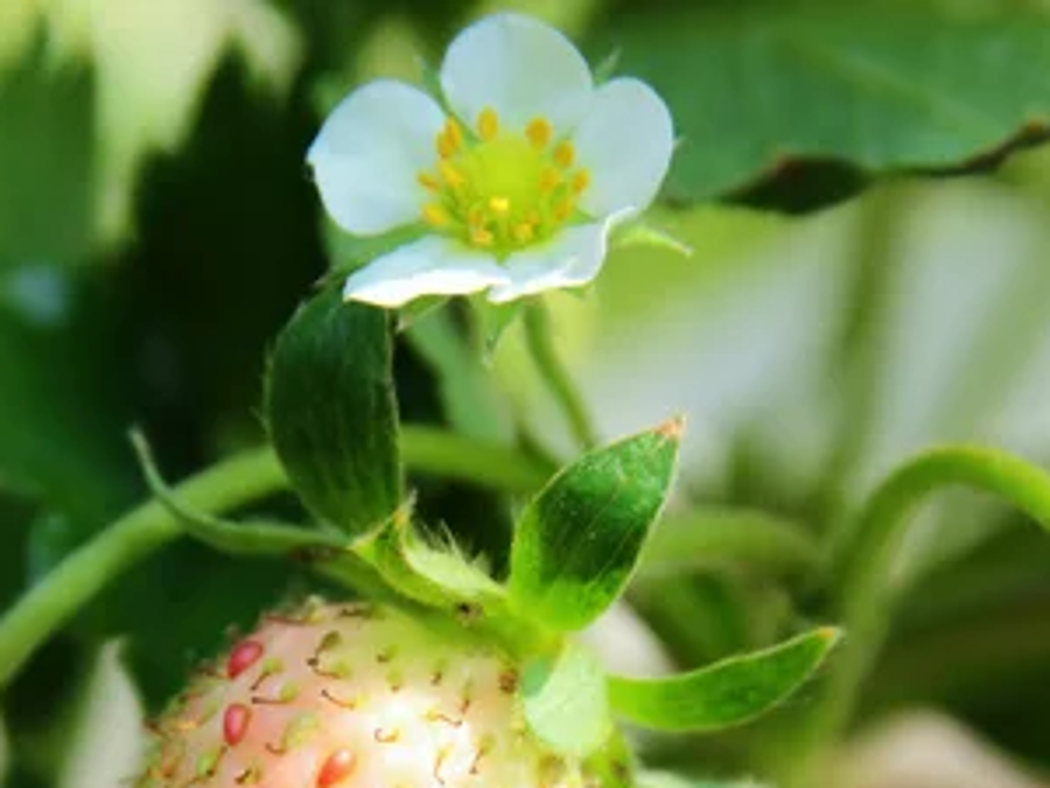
Q1. depth from camera for the green leaf at pixel x=337, y=411
In m, please. Number only.
A1. 0.192

Q2. Compare the depth of pixel x=624, y=117 and pixel x=29, y=337; which is closer to the camera?
A2. pixel x=624, y=117

Q3. From the viewpoint of this shot, is the green stem at pixel x=43, y=628 under 0.1 m away?
A3. no

Q4. What depth would a depth sensor at the camera report for pixel x=15, y=379 in m? Number only.
A4. 0.237

